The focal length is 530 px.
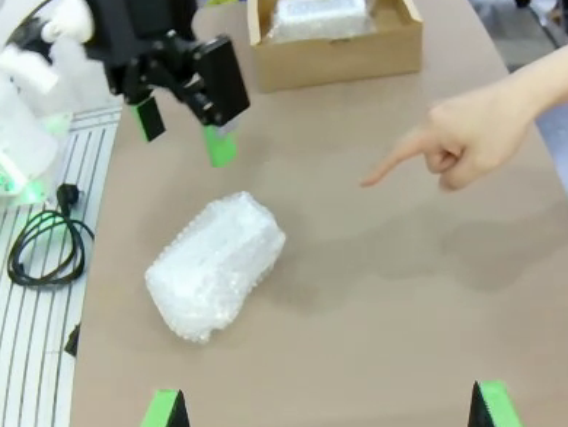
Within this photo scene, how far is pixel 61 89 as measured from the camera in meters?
2.030

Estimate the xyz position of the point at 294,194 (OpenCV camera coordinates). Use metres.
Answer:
(0.013, -0.023, 0.652)

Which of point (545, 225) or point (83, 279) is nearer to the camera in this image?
point (545, 225)

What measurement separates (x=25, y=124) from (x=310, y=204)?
0.576 metres

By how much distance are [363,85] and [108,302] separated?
462mm

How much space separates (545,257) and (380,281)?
0.191 meters

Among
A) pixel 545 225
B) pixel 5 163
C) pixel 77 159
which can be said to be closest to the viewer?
pixel 545 225

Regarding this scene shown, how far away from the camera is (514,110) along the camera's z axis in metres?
0.422

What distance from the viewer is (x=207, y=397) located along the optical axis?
0.511 m

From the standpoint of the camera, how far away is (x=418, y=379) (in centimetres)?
48.7

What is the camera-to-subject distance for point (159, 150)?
739 mm

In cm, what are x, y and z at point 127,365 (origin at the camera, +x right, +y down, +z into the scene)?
(-17.2, 16.1, 54.5)

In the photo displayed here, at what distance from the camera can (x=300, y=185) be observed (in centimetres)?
65.9

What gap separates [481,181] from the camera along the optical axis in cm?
62.1

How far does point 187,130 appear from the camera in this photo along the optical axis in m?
0.755

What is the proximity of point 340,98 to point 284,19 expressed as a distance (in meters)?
0.166

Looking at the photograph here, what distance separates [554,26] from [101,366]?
2614mm

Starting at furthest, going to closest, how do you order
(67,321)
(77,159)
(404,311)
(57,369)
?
(77,159) → (67,321) → (57,369) → (404,311)

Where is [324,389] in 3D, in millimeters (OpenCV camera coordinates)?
(38, 171, 497)

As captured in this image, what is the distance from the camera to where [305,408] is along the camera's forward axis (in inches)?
19.21

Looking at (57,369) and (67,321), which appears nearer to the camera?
(57,369)

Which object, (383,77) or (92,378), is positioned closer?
(92,378)

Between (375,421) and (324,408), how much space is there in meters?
0.051
